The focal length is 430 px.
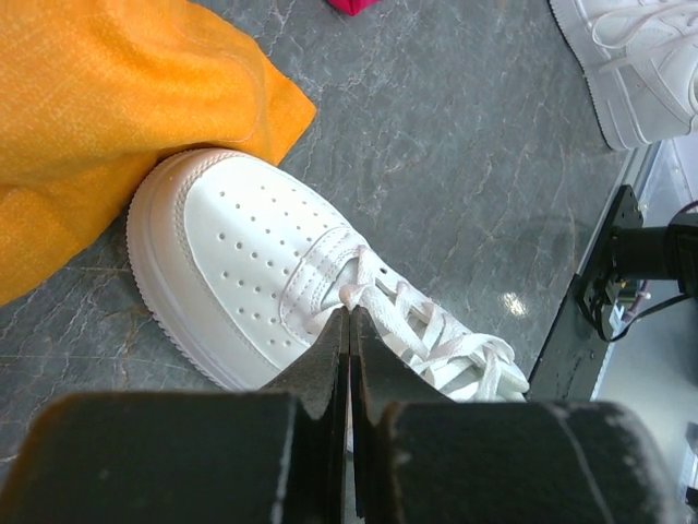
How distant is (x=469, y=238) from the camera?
0.36m

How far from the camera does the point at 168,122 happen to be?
0.15m

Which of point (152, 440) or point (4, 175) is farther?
point (4, 175)

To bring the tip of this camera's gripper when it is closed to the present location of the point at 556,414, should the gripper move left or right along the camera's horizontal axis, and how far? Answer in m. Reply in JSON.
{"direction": "right", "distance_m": 0.017}

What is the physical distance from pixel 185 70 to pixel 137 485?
0.17m

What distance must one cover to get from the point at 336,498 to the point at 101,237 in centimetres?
17.9

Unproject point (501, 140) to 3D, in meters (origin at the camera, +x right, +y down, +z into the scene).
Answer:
(0.134, -0.114, 0.393)

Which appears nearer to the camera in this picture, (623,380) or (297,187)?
(297,187)

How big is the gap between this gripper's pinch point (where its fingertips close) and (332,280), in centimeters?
4.3

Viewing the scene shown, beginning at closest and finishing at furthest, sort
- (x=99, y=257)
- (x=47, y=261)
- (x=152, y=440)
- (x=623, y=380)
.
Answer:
(x=152, y=440) < (x=47, y=261) < (x=99, y=257) < (x=623, y=380)

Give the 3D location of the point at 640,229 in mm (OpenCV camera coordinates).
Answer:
(329, -39, 488)

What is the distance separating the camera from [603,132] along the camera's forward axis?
20.67 inches

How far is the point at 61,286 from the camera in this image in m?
0.19

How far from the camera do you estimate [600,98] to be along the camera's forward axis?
1.650ft

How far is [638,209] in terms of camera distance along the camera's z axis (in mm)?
572

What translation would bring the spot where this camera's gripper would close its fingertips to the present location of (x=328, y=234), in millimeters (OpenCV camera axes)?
(-11, -32, 47)

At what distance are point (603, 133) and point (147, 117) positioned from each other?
55.1 centimetres

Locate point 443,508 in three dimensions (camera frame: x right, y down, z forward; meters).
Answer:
(0.006, 0.017, 0.029)

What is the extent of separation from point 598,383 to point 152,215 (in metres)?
0.52

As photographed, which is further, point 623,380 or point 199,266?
point 623,380

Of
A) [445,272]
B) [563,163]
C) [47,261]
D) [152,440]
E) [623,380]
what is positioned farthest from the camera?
[623,380]

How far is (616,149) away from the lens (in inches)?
21.11

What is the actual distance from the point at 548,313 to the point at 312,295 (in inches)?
13.19

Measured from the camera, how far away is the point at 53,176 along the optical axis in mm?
141

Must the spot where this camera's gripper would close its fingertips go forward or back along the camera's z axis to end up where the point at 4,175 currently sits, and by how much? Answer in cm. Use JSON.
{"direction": "back", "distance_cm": 3.8}

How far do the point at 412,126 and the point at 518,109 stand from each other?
153 mm

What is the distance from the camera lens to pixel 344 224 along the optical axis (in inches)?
8.13
